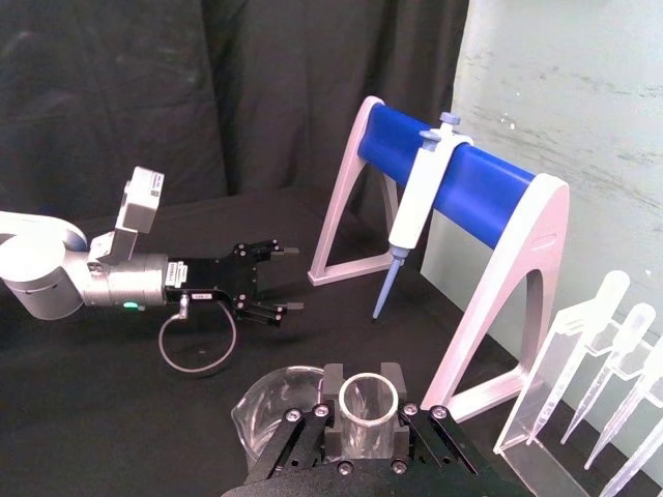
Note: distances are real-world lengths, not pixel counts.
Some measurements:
The straight-line distance between the spot at pixel [310, 89] and the spot at pixel [183, 162] is 0.288 meters.
Along the camera's viewing axis, the spot at pixel [631, 339] is 0.285 meters out.
Between the spot at pixel [339, 191] and the spot at pixel [537, 107], the lens is nearest to the spot at pixel [339, 191].
